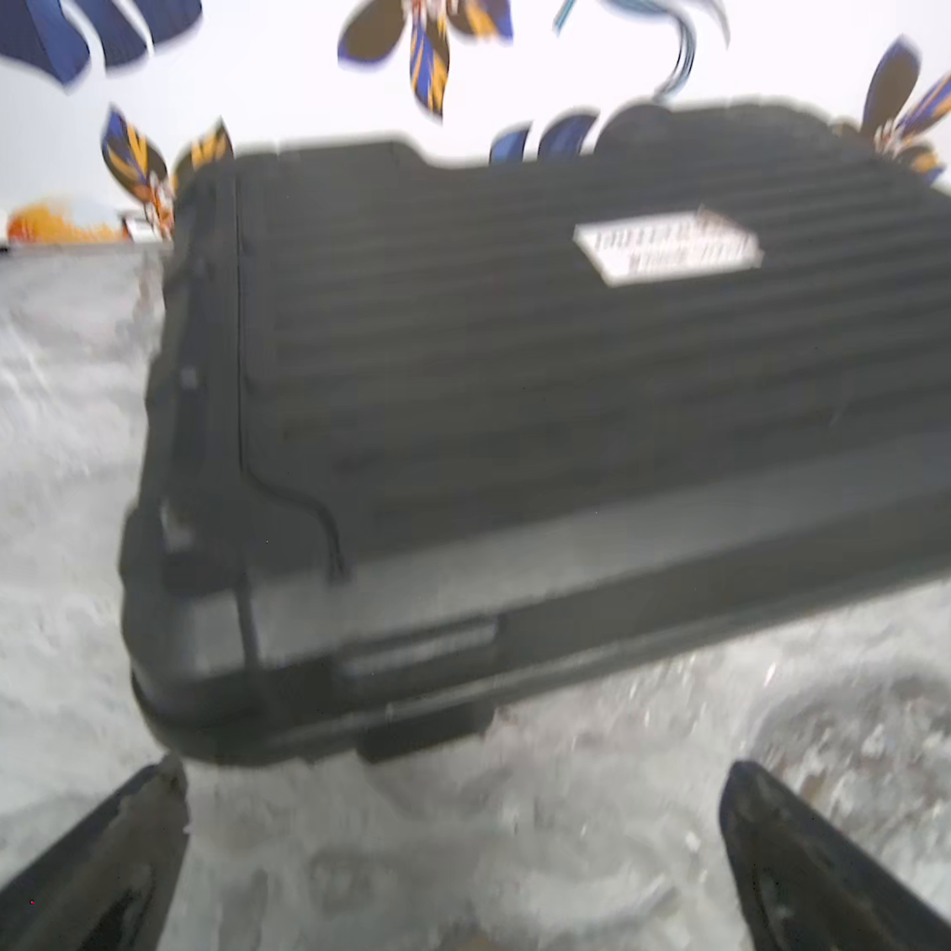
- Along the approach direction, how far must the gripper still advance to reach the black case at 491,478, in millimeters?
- Around 69 mm forward.
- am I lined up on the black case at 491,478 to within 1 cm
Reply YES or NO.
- NO
